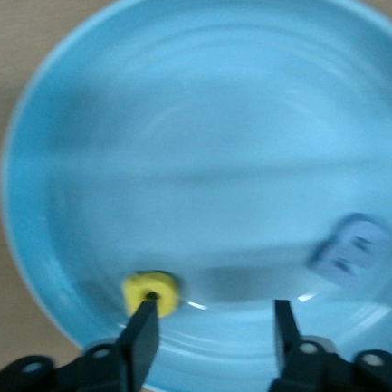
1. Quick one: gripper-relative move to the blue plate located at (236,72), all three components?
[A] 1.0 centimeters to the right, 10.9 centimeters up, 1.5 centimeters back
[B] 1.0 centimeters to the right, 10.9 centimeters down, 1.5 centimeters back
[A]
